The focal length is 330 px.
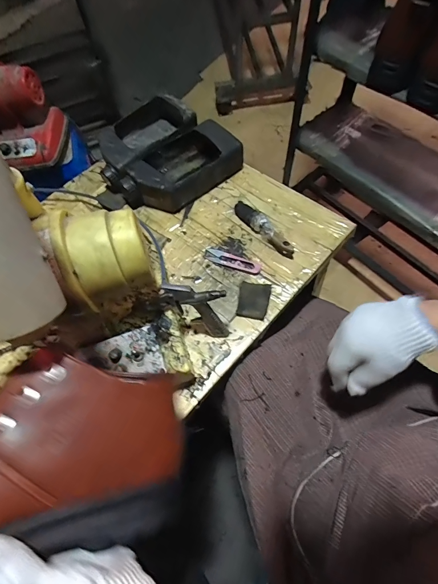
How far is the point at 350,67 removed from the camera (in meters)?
0.701

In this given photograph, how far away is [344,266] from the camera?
3.763 ft

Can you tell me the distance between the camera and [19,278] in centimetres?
21.7

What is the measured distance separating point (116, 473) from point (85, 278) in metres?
0.189

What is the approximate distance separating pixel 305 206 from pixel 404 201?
0.366 metres

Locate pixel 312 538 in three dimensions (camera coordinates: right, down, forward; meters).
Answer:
(0.106, 0.278, 0.373)

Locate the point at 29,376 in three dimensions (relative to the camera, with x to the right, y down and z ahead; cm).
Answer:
(-14.8, 6.6, 25.9)

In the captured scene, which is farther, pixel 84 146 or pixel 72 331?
pixel 84 146

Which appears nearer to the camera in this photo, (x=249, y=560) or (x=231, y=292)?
(x=231, y=292)

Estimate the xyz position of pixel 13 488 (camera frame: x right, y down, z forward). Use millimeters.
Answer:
(-143, 137, 232)

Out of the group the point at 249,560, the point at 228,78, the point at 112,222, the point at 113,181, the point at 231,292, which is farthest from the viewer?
the point at 228,78

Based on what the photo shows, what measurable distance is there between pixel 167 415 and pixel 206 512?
673 millimetres

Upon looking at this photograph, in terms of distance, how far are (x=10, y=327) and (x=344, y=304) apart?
105.3 centimetres

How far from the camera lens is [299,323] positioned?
1.782 feet

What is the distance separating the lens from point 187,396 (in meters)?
0.467

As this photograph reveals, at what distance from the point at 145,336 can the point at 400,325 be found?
29.9cm

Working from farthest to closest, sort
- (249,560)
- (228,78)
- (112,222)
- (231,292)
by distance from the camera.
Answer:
(228,78) → (249,560) → (231,292) → (112,222)

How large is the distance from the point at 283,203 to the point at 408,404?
0.384m

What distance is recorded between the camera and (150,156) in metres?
0.645

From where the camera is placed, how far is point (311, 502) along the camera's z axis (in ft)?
1.296

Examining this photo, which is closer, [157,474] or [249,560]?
[157,474]

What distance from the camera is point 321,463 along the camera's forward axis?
16.83 inches

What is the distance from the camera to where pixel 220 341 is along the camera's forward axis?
19.72 inches
